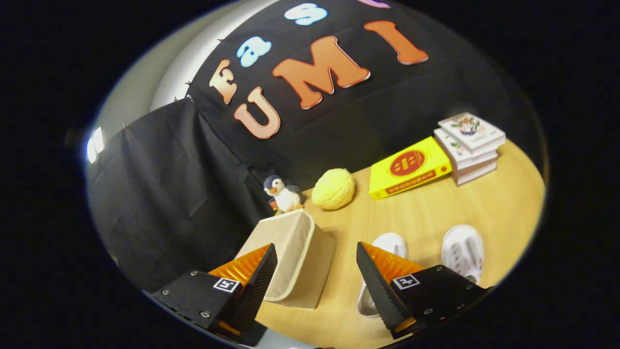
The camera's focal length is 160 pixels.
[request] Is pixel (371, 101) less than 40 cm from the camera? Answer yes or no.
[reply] No
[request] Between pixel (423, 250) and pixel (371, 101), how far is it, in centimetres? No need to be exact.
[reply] Approx. 63 cm
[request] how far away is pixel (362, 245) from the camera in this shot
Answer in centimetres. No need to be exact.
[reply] Approx. 13 cm
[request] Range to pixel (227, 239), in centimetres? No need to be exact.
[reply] Approx. 90 cm
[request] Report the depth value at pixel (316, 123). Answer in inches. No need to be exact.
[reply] Approx. 28 in
